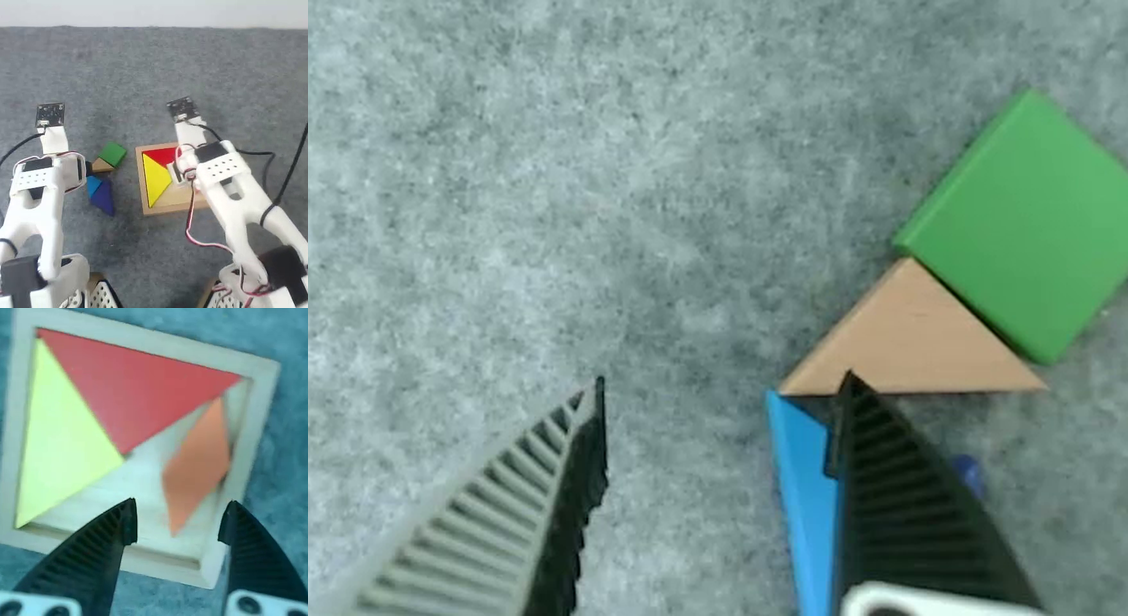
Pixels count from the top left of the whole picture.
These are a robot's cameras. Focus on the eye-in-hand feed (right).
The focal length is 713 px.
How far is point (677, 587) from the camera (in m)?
0.142
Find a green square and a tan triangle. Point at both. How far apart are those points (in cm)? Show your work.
Green square: at (1034, 224), depth ≈ 12.6 cm
Tan triangle: at (918, 341), depth ≈ 12.8 cm
Offset across the image ≈ 2.9 cm
Depth offset = 12.8 - 12.6 = 0.2 cm
Straight-line distance = sqrt(offset across the image^2 + depth offset^2) = sqrt(2.9^2 + 0.2^2) = 2.9 cm
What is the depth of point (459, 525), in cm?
8.8
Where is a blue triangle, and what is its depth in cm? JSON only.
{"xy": [804, 507], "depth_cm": 13.2}
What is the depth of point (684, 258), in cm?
13.7
